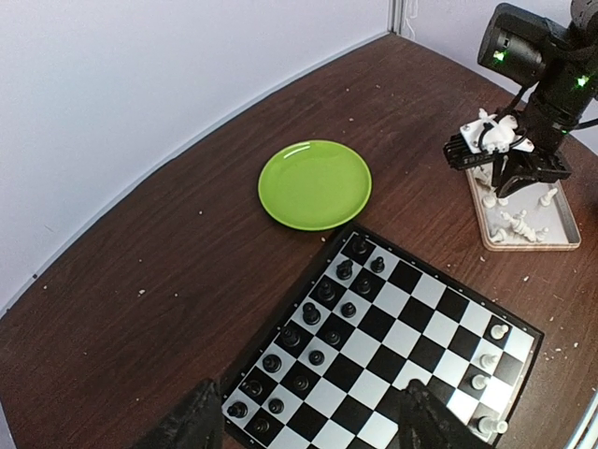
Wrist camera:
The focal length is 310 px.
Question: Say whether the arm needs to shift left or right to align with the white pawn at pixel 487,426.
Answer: Right.

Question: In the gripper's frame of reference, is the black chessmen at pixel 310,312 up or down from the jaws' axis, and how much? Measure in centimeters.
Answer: Down 12.4 cm.

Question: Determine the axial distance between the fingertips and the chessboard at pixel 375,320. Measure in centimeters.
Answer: Around 19.2 cm.

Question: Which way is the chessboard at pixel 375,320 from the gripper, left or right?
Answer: Right.

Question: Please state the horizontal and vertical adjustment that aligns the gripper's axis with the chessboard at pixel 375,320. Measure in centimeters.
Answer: Right 6.9 cm, down 12.9 cm.

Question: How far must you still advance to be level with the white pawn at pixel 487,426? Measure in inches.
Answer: Around 3.2 in.

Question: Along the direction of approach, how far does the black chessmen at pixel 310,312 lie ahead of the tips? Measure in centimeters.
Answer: Around 20.0 cm.

